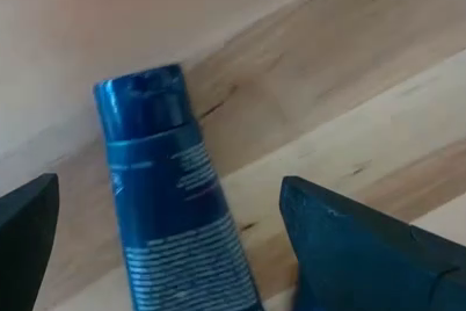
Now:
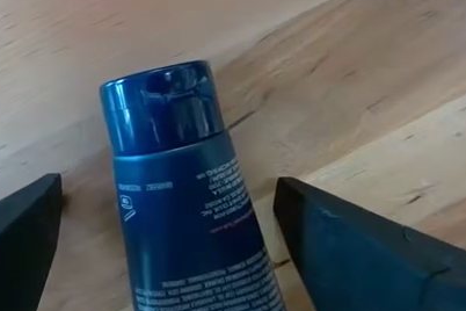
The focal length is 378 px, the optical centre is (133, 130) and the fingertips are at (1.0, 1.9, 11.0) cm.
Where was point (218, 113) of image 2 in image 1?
[188, 105]
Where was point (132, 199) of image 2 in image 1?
[121, 176]
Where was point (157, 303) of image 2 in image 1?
[143, 258]
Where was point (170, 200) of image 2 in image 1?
[150, 176]
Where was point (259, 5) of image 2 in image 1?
[226, 12]
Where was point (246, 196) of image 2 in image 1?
[212, 171]
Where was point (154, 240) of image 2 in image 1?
[139, 210]
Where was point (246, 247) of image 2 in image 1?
[213, 212]
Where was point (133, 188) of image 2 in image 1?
[122, 167]
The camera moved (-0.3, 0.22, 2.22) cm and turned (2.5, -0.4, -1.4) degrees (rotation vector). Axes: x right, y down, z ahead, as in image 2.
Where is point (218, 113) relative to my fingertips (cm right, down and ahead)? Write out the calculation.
In image 1: (188, 105)
Lens distortion: small
Corrected for the turn = (188, 105) rotated by (-2.5, 0.4, 1.4) degrees = (191, 123)
Disparity in x = 191 − 218 = -27 px
Pixels from centre = 191 − 133 = 58 px
Depth = (focal length × move right − pixels from centre × move ahead) ÷ disparity = (378 × (-0.3) − 58 × 2.22) ÷ (-27) = (-113.4 − 128.76) ÷ (-27) = -242.16 ÷ (-27) = 9.0 cm
Right of the camera = (x − centre x) × depth ÷ focal length = (218 − 133) × 9.0 ÷ 378 = 2.0 cm
Down from the camera = (y − centre y) × depth ÷ focal length = (113 − 130) × 9.0 ÷ 378 = -0.4 cm
From the fingertips = (right, down, depth) − fingertips = (2.0, -0.4, 9.0) − (1.0, 1.9, 11.0) = (1.0, -2.3, -2.0) cm
Between the fingers? no
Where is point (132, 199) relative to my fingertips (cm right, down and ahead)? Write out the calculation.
In image 1: (121, 176)
Lens distortion: small
Corrected for the turn = (121, 176) rotated by (-2.5, 0.4, 1.4) degrees = (122, 193)
Disparity in x = 122 − 132 = -10 px
Pixels from centre = 122 − 133 = -11 px
Depth = (focal length × move right − pixels from centre × move ahead) ÷ disparity = (378 × (-0.3) − (-11) × 2.22) ÷ (-10) = (-113.4 − (-24.42)) ÷ (-10) = -88.98 ÷ (-10) = 8.9 cm
Right of the camera = (x − centre x) × depth ÷ focal length = (132 − 133) × 8.9 ÷ 378 = 0.0 cm
Down from the camera = (y − centre y) × depth ÷ focal length = (199 − 130) × 8.9 ÷ 378 = 1.6 cm
From the fingertips = (right, down, depth) − fingertips = (0.0, 1.6, 8.9) − (1.0, 1.9, 11.0) = (-1.0, -0.3, -2.1) cm
Between the fingers? yes
